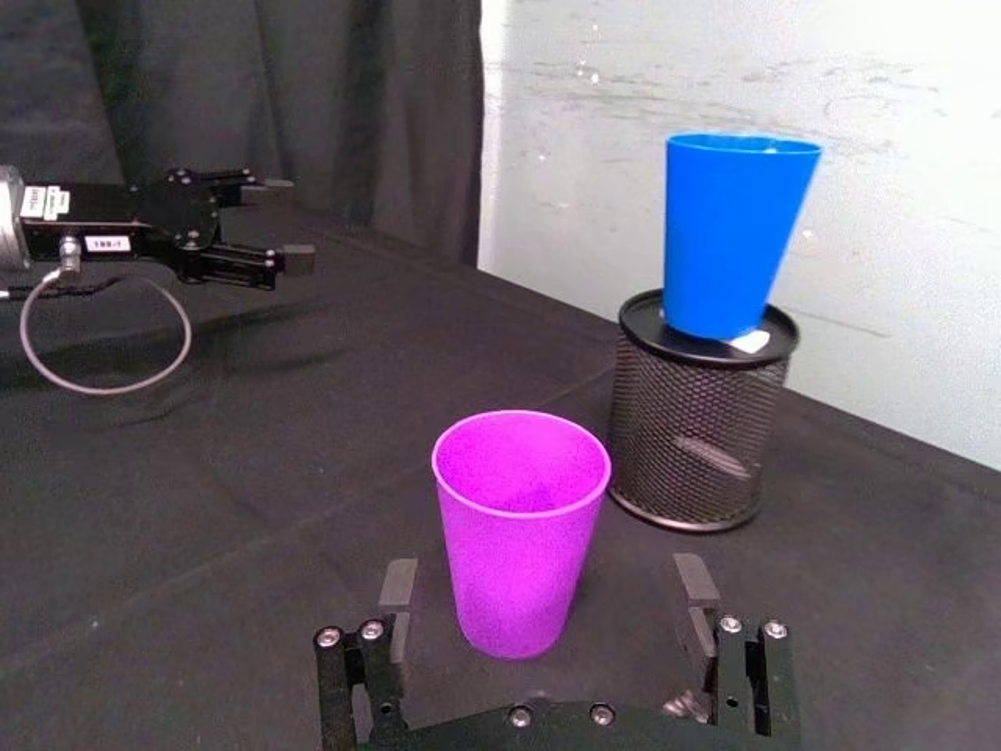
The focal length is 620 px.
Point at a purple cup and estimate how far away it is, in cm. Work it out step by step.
Pixel: (523, 476)
Endpoints: (468, 640), (536, 414)
Size in pixels = sqrt((536 - 468)^2 + (640 - 414)^2) = 236 px
Actual size: about 9.2 cm
Distance = focal length * actual size / size in pixels = 620 * 9.2 / 236 = 24.2 cm
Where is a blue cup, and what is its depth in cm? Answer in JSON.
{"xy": [735, 186], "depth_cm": 23.8}
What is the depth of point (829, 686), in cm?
23.4
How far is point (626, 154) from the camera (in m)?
0.82
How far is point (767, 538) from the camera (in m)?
0.30
